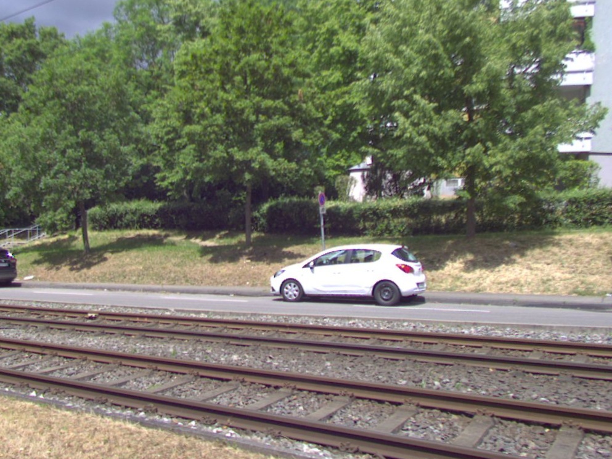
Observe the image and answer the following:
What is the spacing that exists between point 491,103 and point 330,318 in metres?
10.5

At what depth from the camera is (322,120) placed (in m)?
27.9

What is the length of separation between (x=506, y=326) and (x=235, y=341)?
14.4 feet

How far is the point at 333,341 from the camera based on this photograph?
8757 mm

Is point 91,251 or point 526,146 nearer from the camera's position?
point 526,146

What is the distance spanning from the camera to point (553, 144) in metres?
18.0

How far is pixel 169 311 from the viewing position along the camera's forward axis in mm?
13111

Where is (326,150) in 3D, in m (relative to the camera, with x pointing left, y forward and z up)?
(-0.83, 28.32, 3.43)

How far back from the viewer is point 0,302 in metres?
15.7

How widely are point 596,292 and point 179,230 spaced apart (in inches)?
854

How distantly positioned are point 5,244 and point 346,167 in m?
27.0

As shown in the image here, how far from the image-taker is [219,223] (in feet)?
105

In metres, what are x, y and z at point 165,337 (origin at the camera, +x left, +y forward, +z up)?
(2.36, 10.12, -1.77)

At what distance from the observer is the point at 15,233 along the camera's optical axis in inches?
1853

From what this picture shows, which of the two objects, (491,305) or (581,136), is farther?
(581,136)

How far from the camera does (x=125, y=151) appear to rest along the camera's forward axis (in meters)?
26.2

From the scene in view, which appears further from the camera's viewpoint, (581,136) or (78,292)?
(78,292)

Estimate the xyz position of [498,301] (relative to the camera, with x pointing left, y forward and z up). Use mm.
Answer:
(-4532, 15955, -1710)

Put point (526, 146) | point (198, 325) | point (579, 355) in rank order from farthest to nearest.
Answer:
point (526, 146), point (198, 325), point (579, 355)

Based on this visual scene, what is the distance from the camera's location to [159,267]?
24.4 metres

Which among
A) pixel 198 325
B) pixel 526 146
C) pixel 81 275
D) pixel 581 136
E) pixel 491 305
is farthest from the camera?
pixel 81 275

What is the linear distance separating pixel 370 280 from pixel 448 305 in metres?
1.85

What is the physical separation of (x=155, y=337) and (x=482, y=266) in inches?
454
